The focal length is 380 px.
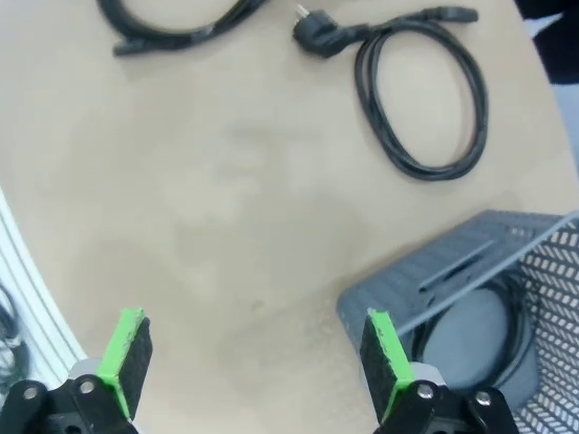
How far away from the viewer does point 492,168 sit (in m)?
0.360

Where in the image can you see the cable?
[478,96]

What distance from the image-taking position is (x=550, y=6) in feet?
1.966

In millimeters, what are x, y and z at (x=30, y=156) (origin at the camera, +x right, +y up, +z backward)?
(-254, 59, -312)

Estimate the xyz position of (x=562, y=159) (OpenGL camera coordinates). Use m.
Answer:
(0.324, 0.067, -0.369)

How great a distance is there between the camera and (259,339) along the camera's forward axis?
0.357m

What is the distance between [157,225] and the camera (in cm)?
33.4

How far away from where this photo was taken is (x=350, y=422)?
38.1cm

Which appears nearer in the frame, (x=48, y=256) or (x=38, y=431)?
(x=38, y=431)

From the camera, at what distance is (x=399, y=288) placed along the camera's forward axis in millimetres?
303

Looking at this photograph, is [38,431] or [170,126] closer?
[38,431]

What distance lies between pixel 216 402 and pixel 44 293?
1.039ft

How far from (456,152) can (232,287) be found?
0.839 feet

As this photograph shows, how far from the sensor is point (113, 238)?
0.331 m

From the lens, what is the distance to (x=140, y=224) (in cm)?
33.2

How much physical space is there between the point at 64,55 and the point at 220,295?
0.281m

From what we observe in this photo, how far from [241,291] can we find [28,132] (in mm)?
265

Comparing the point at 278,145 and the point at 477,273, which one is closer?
the point at 477,273
